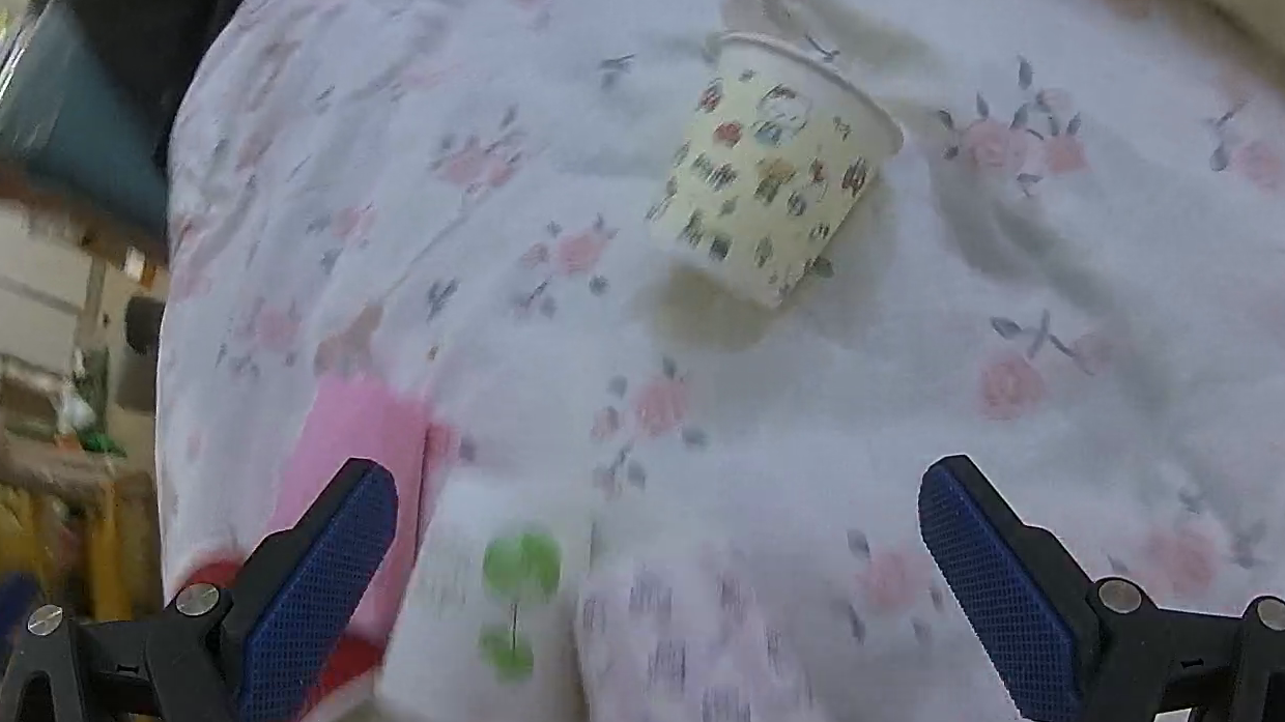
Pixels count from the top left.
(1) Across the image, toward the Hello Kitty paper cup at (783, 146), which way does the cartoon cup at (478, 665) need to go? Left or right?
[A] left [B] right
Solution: [B] right
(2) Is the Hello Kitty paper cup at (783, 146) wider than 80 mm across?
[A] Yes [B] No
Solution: [B] No
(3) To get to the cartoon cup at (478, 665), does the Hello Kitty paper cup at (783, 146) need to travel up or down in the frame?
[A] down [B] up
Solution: [A] down
